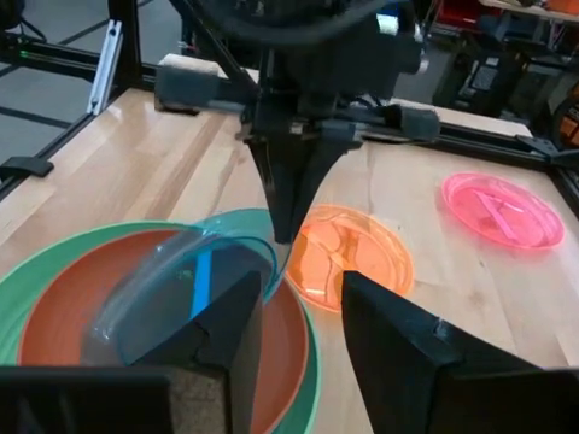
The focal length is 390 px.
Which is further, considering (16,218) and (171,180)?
(171,180)

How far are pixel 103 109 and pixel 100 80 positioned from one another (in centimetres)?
4.5

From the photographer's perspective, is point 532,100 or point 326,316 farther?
point 532,100

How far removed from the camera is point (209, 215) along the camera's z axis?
1.492 ft

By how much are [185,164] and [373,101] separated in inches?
12.99

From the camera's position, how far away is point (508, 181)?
0.63m

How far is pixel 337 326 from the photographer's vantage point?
1.210ft

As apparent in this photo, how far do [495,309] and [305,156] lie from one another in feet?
0.98

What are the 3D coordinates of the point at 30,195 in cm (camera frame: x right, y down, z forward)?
(-29.8, -2.4, 42.7)

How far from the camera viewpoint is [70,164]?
0.48 metres

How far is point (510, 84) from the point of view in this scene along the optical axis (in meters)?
2.65

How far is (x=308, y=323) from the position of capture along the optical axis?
30.6 cm

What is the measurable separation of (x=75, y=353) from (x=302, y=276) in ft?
0.72

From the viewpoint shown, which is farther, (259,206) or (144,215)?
(259,206)

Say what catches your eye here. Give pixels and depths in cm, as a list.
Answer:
- small orange plate (349, 261): 43.5 cm

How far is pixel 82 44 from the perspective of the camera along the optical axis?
2871mm

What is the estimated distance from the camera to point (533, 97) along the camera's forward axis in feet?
9.10

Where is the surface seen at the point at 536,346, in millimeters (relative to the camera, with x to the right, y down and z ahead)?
(239, 126, 393)
